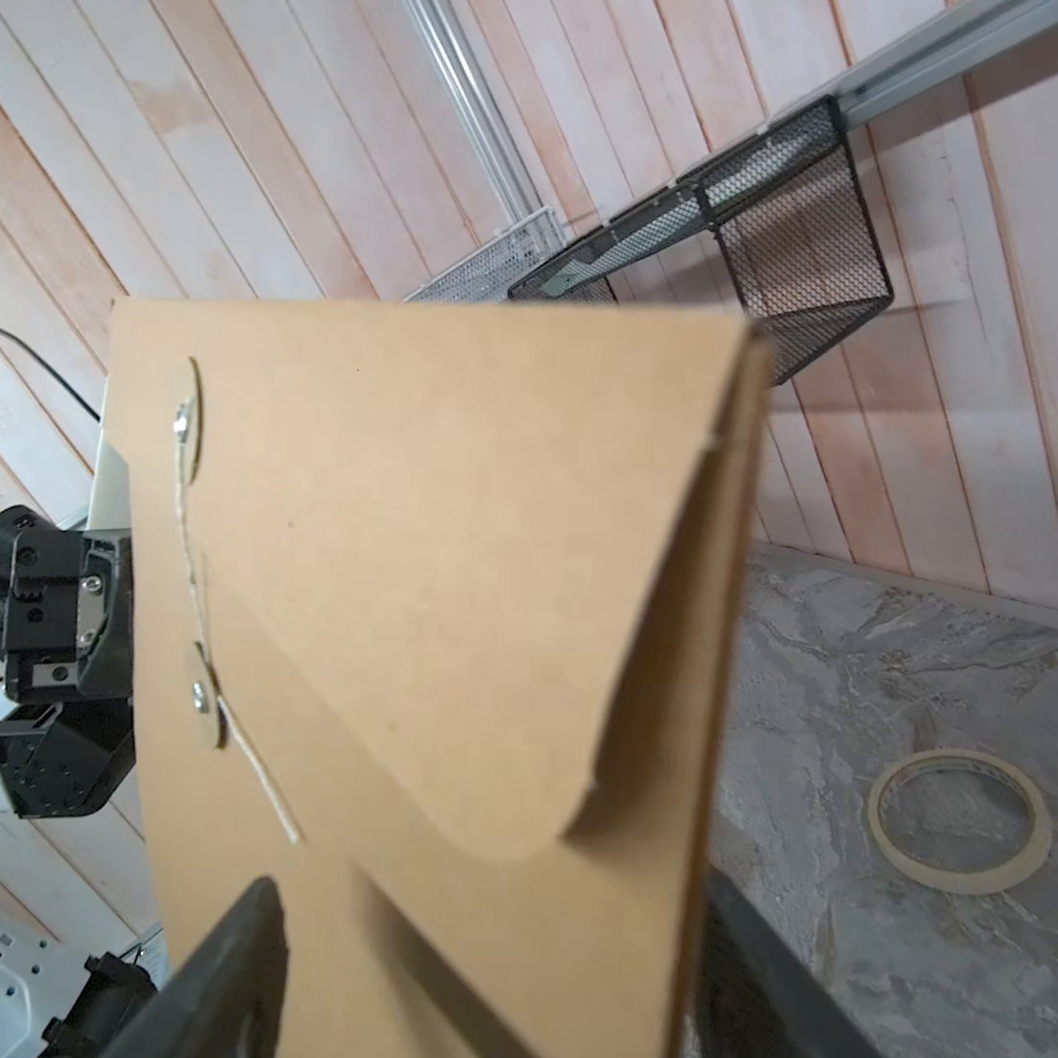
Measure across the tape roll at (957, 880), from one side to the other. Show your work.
Real size ~ 8.9 cm
Opposite edges: (958, 749), (958, 893)
Size in pixels = 893 - 749 = 144 px
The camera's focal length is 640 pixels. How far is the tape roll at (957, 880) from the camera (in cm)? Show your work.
Distance = focal length * real size / size in pixels = 640 * 8.9 / 144 = 39.6 cm
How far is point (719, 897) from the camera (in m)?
0.085
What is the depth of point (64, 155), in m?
0.690
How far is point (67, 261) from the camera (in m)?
0.702
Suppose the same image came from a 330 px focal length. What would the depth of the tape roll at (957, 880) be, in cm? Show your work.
Distance = focal length * real size / size in pixels = 330 * 8.9 / 144 = 20.4 cm
